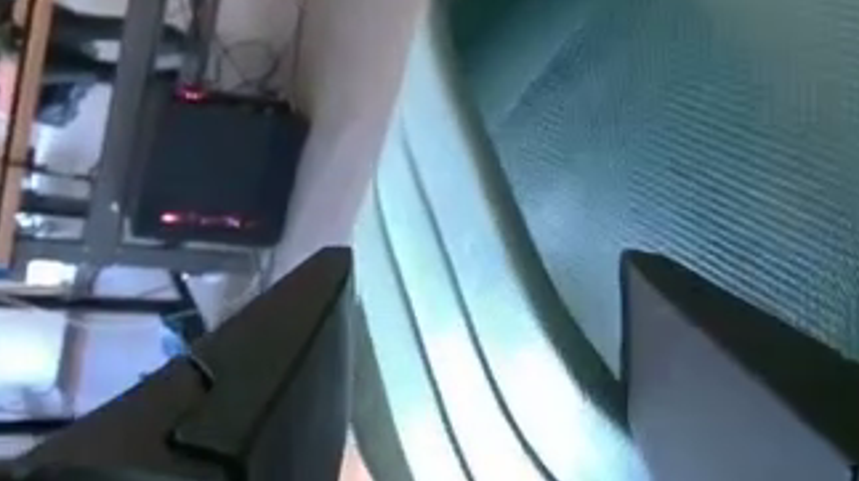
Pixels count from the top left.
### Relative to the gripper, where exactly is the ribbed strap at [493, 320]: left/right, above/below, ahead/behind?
0 millimetres to the left, then 10 millimetres down, then 10 millimetres forward

